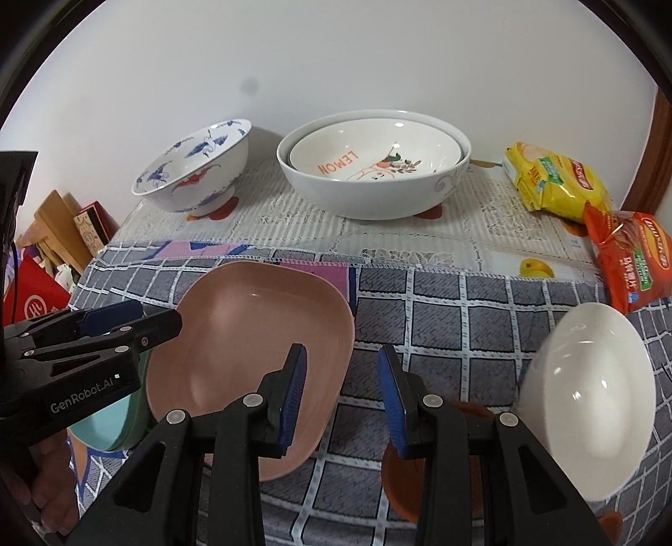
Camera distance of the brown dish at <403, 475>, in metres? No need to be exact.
The depth is 0.11 metres.

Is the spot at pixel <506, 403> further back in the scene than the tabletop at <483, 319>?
No.

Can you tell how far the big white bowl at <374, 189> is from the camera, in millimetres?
The camera is 179 millimetres from the big white bowl at <374, 189>.

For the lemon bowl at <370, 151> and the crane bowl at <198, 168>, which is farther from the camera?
The farther one is the lemon bowl.

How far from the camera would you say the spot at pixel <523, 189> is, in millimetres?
232 millimetres.

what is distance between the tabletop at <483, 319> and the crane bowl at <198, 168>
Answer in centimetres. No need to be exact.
Straight line: 29 centimetres.

